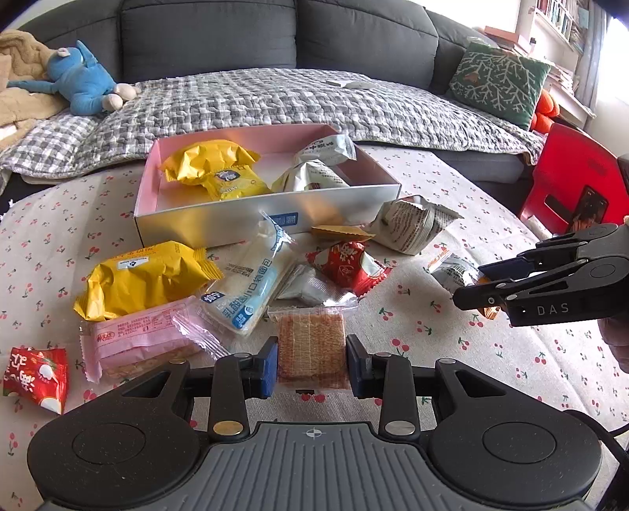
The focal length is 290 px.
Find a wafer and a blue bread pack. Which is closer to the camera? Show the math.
Wafer: at (313, 346), depth ≈ 13.6 cm
Blue bread pack: at (252, 283), depth ≈ 20.1 cm
Depths: 13.6 < 20.1
Closer: wafer
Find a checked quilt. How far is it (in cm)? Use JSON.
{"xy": [275, 98], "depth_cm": 43.4}
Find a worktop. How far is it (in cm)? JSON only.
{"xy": [452, 338], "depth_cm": 20.8}
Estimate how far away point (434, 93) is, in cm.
98.2
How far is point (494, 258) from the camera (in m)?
0.294
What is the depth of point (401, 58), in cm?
84.7
